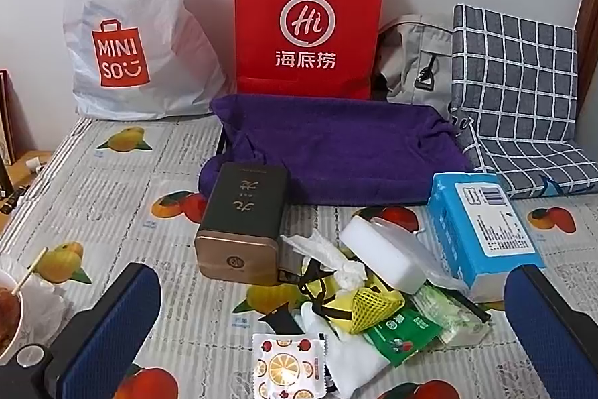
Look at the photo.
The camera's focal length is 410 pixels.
Question: If someone blew on the blue tissue pack from the side facing the middle of the photo, which way would it drift in the image, right or left?
Answer: right

Question: Suppose the blue tissue pack leans over sideways onto the fruit-print sachet seen at <288, 368>. Which side of the blue tissue pack should be propped, right or left, camera's view?
Answer: left

